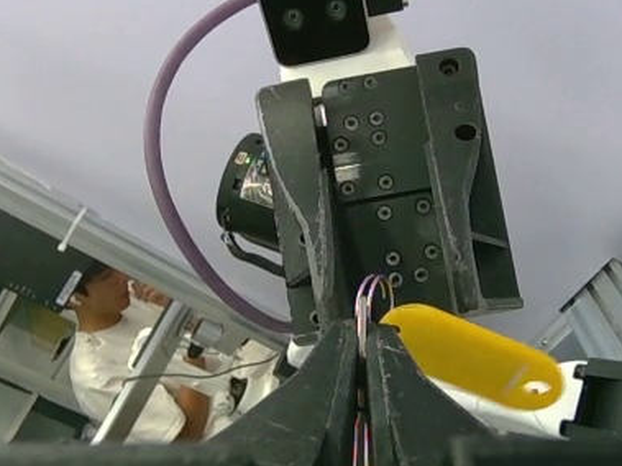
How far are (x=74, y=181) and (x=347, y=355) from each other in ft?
2.106

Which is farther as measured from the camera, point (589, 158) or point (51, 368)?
point (51, 368)

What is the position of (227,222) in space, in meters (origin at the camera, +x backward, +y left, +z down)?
(-0.342, 0.043, -0.005)

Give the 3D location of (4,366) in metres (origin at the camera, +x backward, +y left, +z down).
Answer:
(-2.859, 1.303, 0.573)

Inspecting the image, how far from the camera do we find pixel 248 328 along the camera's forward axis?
747 mm

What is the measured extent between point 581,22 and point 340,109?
48.0 centimetres

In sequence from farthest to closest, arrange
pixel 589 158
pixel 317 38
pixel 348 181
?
pixel 589 158 > pixel 317 38 > pixel 348 181

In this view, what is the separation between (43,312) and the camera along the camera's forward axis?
9.343 feet

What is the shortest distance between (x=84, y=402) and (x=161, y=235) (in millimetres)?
1045

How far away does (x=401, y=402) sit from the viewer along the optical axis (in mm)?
93

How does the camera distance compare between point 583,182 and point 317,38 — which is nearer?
point 317,38

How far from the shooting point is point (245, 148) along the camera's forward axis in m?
0.342

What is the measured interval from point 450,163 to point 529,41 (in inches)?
18.78

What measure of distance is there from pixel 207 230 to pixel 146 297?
1.128 metres

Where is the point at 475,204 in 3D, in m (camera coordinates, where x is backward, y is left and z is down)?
(-0.233, -0.060, -0.010)

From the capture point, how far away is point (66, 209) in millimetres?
696

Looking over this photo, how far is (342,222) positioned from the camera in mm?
242

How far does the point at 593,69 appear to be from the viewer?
642 millimetres

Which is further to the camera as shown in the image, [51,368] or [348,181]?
[51,368]

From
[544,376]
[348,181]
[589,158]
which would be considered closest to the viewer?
[544,376]

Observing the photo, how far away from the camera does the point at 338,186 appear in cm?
24.4

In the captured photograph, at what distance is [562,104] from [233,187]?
45.7 cm

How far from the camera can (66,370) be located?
2.926 meters
